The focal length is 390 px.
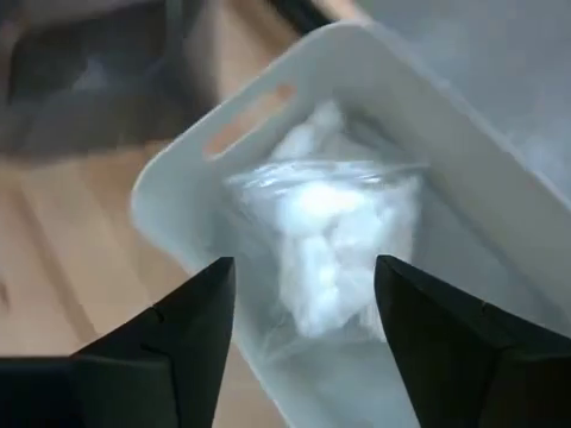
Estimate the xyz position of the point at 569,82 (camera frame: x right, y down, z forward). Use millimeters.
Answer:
(167, -77, 229)

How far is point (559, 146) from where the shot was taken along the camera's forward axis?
0.223m

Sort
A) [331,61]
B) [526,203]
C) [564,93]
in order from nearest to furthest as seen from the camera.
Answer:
[526,203] < [331,61] < [564,93]

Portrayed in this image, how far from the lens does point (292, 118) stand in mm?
209

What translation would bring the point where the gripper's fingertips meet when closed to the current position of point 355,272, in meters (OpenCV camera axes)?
(0.026, 0.011, 0.081)

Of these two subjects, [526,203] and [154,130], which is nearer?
[526,203]

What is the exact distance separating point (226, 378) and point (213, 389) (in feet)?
0.513

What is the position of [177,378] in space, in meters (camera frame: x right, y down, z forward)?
(-0.017, 0.026, 0.061)

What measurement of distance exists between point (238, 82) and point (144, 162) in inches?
3.41

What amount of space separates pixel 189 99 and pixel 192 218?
7.1 cm

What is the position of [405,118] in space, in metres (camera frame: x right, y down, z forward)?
(0.059, -0.048, 0.193)

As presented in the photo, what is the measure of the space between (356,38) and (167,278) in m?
0.178

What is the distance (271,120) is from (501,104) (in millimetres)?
141

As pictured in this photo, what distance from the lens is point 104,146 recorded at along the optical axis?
0.271 metres

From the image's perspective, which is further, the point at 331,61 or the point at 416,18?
the point at 416,18

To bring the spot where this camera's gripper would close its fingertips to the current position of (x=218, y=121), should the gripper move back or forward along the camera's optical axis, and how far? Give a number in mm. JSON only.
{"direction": "forward", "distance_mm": 69}

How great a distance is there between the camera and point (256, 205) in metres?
0.218

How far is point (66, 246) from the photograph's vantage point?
0.268 metres

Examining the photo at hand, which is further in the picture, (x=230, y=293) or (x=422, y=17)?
(x=422, y=17)

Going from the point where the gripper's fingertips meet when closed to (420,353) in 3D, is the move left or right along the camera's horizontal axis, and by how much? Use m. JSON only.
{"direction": "right", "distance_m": 0.021}

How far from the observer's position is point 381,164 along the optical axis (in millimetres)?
210

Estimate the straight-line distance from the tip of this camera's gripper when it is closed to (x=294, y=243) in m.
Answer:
0.087

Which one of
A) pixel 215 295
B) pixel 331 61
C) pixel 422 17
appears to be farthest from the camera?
pixel 422 17

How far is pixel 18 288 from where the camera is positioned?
0.876ft

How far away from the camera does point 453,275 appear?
0.696 feet

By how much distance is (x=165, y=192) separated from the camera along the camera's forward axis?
0.185m

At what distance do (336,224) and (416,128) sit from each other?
0.061 metres
